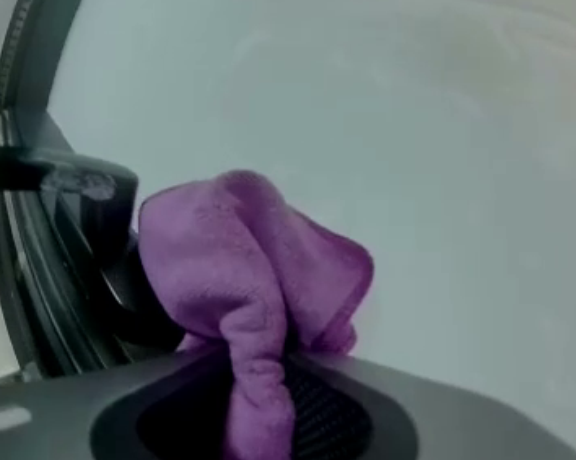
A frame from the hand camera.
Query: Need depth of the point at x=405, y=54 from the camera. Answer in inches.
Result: ~3.3 in
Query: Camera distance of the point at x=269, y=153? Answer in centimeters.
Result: ~11.7 cm
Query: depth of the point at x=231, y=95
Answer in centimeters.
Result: ~12.2 cm
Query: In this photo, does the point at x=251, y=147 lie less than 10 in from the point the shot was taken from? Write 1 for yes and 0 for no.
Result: 1
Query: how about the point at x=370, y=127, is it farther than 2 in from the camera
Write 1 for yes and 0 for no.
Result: 1
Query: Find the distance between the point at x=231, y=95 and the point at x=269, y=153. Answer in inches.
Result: ~1.7 in
